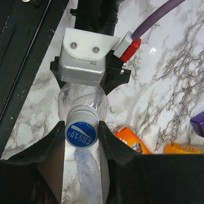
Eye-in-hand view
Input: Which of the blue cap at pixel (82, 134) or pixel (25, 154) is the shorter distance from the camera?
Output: Pixel (25, 154).
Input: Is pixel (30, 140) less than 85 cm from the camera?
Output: Yep.
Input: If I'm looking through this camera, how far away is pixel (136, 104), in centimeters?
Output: 45.0 cm.
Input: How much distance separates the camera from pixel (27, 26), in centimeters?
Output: 36.1 cm.
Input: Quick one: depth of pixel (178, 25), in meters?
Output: 0.441 m.
